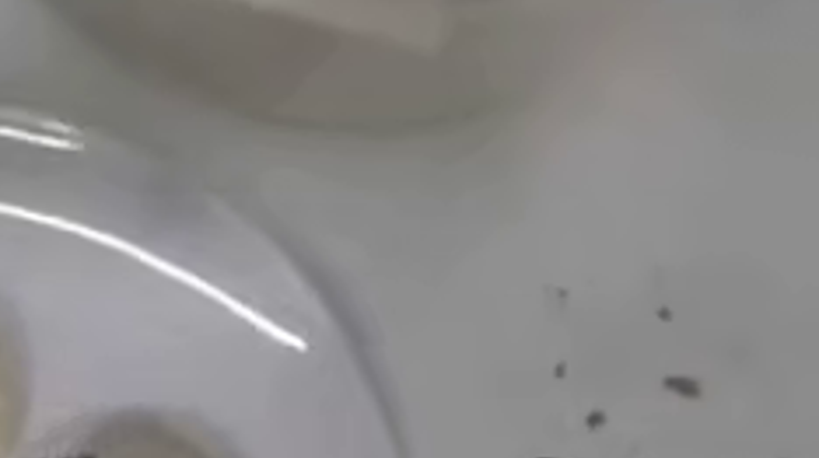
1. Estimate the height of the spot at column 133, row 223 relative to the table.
1.8 centimetres
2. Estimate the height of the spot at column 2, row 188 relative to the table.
1.7 centimetres
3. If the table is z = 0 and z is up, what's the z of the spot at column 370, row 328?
0.0 centimetres
